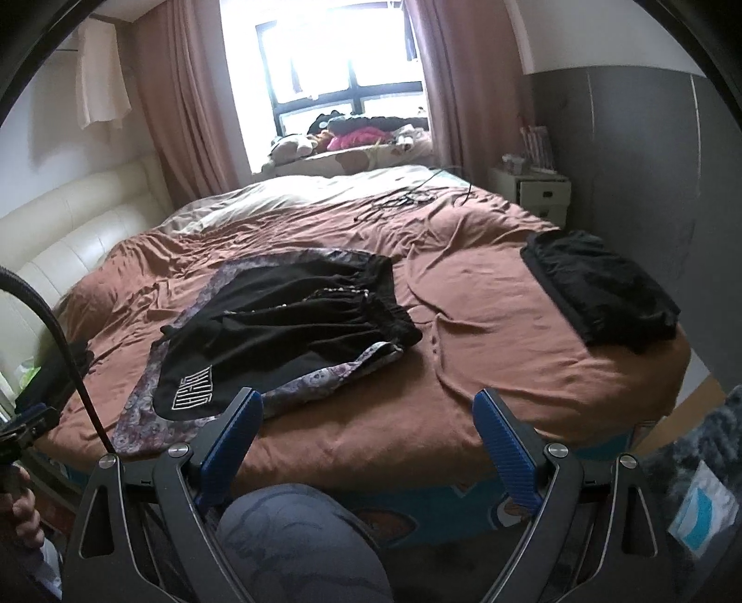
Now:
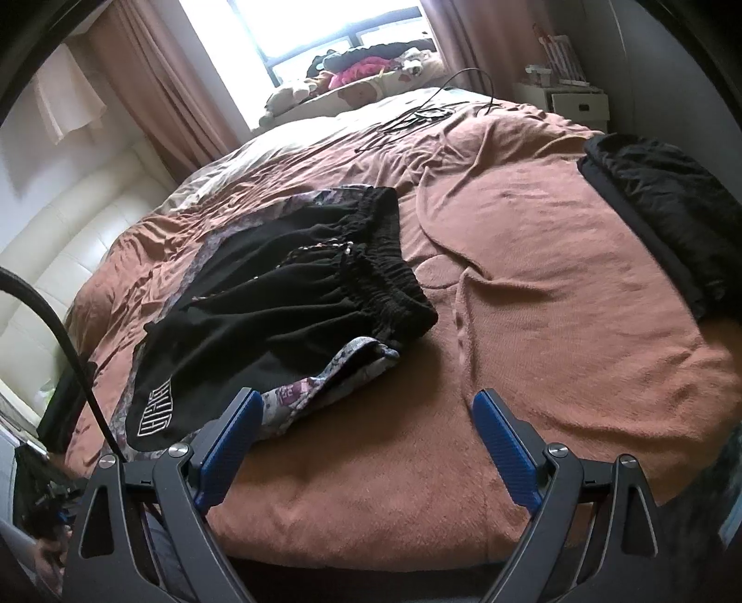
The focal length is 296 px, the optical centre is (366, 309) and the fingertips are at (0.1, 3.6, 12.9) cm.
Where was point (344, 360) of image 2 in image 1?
[372, 352]
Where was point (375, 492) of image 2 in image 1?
[393, 422]
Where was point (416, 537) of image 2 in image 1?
[419, 443]
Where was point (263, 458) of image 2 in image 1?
[309, 412]
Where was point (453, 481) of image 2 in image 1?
[436, 414]
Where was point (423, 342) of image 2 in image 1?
[412, 349]
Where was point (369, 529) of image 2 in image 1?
[391, 442]
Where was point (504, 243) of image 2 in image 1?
[462, 300]
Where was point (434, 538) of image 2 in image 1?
[429, 442]
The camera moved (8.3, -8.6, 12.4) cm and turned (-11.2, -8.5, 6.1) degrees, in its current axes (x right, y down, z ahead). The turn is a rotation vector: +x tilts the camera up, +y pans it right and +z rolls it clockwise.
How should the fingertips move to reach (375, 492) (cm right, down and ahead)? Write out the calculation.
In image 1: (393, 422)
Lens distortion: too large to triangulate
Depth ~ 20.8 cm
Right of the camera ~ 0.7 cm
Down from the camera ~ 14.9 cm
From the fingertips = (right, down, depth) - fingertips = (0.7, 14.9, 20.8) - (0.1, 3.6, 12.9) = (0.6, 11.3, 7.9) cm
If I closed now, would that point be between the fingertips? no
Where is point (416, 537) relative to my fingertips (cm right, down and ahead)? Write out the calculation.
In image 1: (419, 443)
Lens distortion: too large to triangulate
Depth ~ 16.9 cm
Right of the camera ~ 3.7 cm
Down from the camera ~ 17.0 cm
From the fingertips = (right, down, depth) - fingertips = (3.7, 17.0, 16.9) - (0.1, 3.6, 12.9) = (3.6, 13.4, 4.0) cm
If I closed now, would that point be between the fingertips? no
